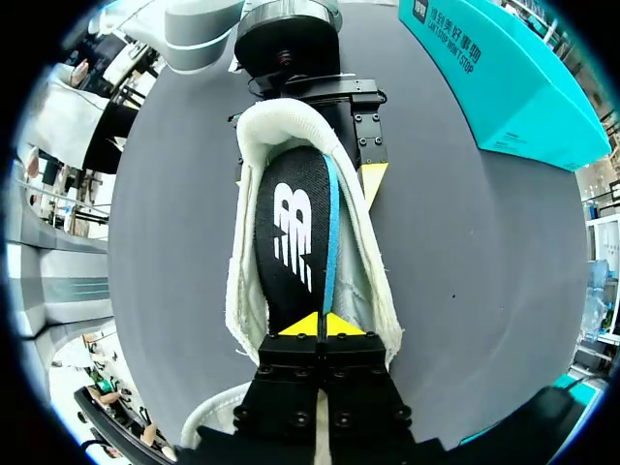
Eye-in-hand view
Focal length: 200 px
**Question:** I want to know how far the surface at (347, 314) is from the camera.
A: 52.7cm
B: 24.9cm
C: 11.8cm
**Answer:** C: 11.8cm

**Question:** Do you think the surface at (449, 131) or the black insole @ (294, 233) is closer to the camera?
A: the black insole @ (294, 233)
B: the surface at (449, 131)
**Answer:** A: the black insole @ (294, 233)

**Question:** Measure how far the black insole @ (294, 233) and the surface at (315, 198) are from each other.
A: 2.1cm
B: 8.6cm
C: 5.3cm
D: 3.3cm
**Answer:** A: 2.1cm

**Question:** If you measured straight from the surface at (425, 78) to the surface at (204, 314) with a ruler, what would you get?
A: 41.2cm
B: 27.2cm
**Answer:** A: 41.2cm

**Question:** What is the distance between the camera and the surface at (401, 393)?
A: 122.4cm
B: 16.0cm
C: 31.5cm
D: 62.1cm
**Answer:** B: 16.0cm

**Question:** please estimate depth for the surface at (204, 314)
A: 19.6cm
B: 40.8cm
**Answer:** A: 19.6cm

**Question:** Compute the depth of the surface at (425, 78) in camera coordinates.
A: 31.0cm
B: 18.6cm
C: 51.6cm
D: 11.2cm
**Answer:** B: 18.6cm

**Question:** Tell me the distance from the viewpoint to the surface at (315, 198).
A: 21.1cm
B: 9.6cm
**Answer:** B: 9.6cm

